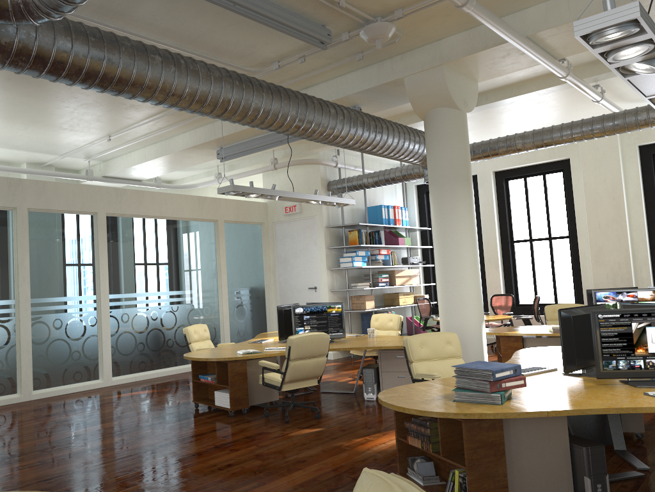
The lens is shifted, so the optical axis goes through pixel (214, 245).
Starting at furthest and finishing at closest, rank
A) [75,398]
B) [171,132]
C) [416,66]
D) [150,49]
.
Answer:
[171,132], [75,398], [416,66], [150,49]

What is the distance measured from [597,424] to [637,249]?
25.2 feet

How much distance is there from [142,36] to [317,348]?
4.05m

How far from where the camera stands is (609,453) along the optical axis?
194 inches

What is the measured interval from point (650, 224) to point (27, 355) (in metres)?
11.8

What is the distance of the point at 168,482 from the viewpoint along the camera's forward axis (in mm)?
4759

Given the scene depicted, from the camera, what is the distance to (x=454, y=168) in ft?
23.1

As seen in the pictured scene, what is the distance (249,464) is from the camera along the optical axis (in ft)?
16.8

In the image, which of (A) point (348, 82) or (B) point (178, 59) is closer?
(B) point (178, 59)

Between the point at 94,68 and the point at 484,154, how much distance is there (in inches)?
278

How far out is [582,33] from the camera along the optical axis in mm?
3120

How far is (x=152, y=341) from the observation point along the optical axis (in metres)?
10.7

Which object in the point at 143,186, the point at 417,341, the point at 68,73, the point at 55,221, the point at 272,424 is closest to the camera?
the point at 68,73

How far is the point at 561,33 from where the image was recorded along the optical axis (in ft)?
20.1

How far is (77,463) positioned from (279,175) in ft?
28.8

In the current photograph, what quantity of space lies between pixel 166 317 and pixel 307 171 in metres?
4.41

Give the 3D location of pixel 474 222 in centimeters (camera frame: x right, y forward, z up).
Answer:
(324, 706, 29)

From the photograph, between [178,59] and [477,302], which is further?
[477,302]

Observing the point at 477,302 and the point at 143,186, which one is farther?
the point at 143,186

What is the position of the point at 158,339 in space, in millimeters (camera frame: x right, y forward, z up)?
(-1059, 10748, -1776)

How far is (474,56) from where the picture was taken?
21.8ft

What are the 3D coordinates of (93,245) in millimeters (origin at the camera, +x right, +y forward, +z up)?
(-2127, 9963, 17)

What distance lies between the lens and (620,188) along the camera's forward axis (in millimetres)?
11050
